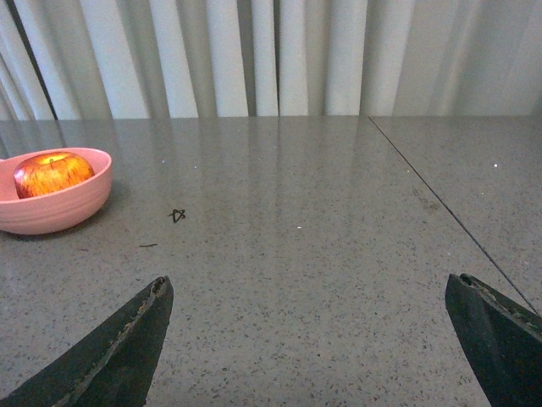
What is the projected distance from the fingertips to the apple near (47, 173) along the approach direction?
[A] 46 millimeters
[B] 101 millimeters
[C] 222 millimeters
C

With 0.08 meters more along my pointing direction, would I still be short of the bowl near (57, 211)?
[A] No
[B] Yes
B

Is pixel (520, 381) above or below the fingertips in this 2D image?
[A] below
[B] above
A

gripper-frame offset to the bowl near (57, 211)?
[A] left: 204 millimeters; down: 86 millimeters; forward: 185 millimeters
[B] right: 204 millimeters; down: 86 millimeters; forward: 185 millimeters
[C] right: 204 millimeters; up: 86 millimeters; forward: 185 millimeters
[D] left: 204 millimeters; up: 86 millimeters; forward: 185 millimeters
A

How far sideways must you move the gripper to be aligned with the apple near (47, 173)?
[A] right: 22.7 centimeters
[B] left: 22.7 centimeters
B

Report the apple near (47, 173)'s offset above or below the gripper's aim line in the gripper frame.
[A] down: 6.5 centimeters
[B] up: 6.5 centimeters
A

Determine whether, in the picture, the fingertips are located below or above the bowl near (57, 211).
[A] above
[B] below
B

